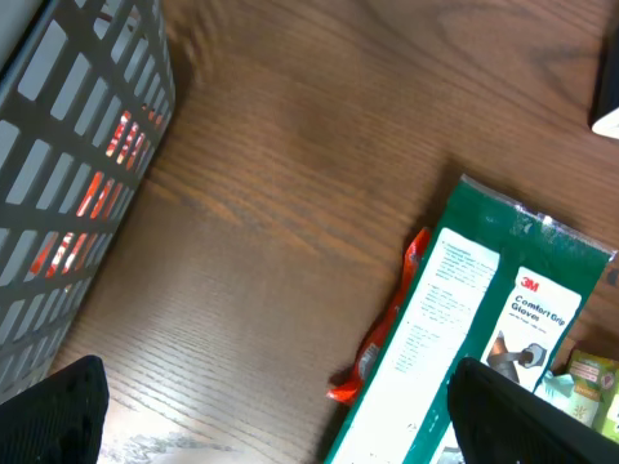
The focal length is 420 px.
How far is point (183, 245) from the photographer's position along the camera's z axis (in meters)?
0.36

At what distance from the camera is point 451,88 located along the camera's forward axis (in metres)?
0.40

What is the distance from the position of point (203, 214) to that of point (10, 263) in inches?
7.94

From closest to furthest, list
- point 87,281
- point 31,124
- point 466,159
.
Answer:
point 31,124
point 87,281
point 466,159

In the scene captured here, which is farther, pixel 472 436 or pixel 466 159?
pixel 466 159

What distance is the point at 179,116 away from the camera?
1.199 feet

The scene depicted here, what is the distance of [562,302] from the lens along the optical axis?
0.35m

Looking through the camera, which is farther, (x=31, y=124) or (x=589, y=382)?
(x=589, y=382)

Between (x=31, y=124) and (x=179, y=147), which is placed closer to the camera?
(x=31, y=124)

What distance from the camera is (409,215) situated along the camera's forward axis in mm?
387

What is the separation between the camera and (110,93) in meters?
0.19

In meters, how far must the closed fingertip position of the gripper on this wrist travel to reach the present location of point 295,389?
0.29

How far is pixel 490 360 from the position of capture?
338 millimetres

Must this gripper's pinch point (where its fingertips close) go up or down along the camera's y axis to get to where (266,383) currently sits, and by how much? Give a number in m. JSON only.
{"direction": "down", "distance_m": 0.098}

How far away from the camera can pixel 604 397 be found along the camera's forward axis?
0.35 m

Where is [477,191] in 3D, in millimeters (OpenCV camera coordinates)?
(134, -33, 348)

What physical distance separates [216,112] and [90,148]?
0.19 metres

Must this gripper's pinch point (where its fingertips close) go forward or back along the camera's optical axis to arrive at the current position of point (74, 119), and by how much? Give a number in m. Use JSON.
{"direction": "forward", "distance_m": 0.068}

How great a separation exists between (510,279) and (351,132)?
180mm

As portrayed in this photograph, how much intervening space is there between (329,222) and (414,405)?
163mm

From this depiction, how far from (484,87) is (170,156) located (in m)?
0.30

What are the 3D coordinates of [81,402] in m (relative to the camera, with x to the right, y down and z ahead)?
(-0.046, 0.035, 0.081)

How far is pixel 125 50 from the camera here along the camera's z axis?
7.19 inches

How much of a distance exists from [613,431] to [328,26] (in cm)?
40.7

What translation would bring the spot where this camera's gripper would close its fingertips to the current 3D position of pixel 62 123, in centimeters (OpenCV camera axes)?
(-8.7, -7.6, 6.0)

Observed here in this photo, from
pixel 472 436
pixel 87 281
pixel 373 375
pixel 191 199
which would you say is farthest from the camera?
pixel 191 199

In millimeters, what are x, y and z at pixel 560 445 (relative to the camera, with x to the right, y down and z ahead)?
(36, 31, 64)
